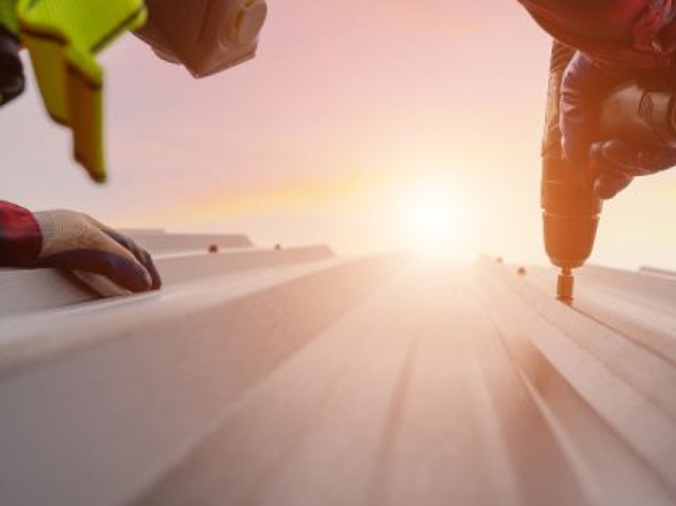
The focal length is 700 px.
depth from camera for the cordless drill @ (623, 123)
563 millimetres
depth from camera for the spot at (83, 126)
264 millimetres
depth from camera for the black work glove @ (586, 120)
618 millimetres
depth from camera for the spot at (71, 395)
307 millimetres
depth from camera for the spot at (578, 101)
610 millimetres
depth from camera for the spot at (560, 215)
772 millimetres
